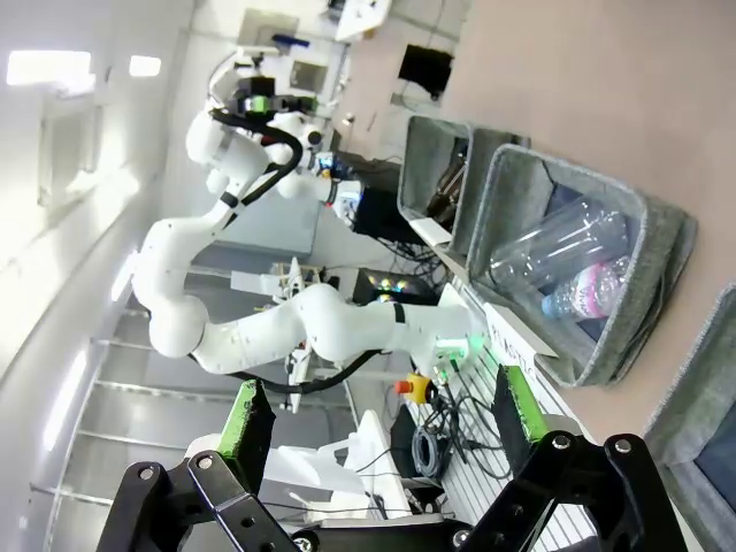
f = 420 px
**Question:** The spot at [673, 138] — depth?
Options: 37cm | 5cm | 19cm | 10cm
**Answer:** 37cm

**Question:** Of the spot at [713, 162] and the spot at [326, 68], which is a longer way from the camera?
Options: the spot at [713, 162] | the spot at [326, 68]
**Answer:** the spot at [326, 68]

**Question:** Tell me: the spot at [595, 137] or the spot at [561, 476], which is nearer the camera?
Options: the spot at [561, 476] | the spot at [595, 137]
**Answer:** the spot at [561, 476]

